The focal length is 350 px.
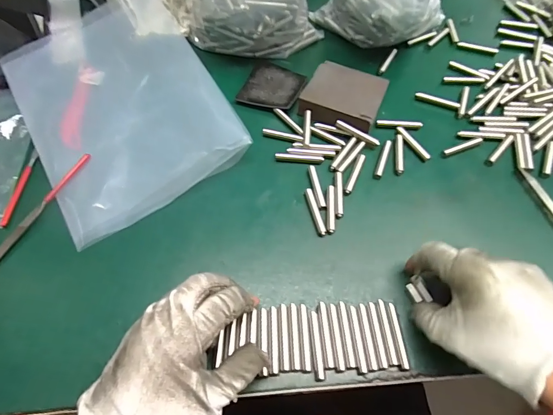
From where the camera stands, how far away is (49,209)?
32.4 cm

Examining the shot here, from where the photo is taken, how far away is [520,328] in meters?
0.199

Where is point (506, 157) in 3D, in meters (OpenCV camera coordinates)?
(0.238, -0.051, 0.363)

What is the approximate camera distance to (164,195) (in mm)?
323

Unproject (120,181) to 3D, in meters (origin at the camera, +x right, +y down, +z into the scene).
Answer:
(-0.146, -0.025, 0.328)

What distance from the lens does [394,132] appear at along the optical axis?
37.6 cm

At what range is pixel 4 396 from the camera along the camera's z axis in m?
0.255

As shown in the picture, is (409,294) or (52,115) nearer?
(409,294)

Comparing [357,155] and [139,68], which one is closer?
[357,155]

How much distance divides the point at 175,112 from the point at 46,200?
0.146m

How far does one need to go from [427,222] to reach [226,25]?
301mm

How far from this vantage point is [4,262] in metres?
0.298

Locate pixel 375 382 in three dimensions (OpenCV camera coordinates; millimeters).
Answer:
(73, 129, 257)

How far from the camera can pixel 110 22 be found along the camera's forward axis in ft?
1.403

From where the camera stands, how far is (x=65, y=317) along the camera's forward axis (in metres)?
0.287

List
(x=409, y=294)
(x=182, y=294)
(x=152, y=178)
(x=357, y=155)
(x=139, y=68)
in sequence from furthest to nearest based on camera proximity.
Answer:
(x=139, y=68) > (x=357, y=155) > (x=152, y=178) > (x=409, y=294) > (x=182, y=294)

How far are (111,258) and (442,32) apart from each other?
0.491 m

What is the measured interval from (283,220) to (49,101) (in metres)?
0.298

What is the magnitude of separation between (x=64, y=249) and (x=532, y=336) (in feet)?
1.138

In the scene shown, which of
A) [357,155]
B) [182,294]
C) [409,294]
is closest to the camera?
[182,294]

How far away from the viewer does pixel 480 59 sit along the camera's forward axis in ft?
1.464

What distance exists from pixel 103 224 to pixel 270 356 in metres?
0.187
